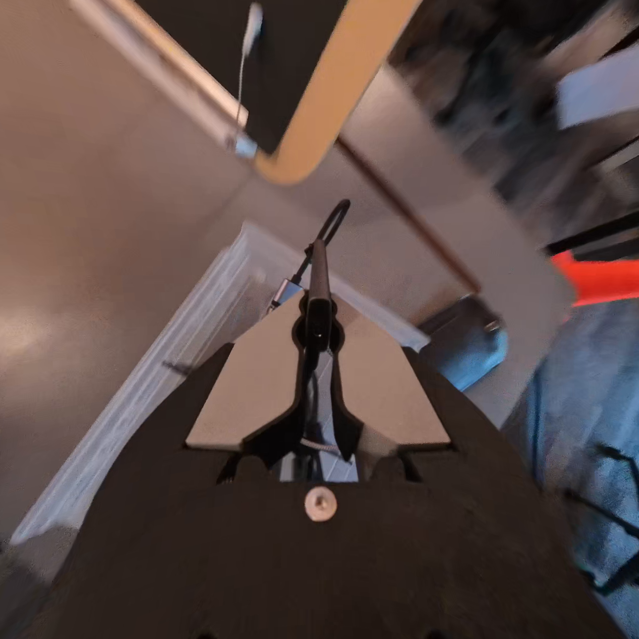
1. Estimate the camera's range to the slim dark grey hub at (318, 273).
Looks like 124 mm.
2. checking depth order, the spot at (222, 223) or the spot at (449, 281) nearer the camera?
The spot at (222, 223) sits closer.
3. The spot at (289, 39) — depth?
Depth: 213 mm.
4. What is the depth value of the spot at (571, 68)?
1858 mm or so.
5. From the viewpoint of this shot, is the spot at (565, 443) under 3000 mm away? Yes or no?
Yes.
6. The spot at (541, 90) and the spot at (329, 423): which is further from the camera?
The spot at (541, 90).
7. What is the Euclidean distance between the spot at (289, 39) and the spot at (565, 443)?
1936 mm
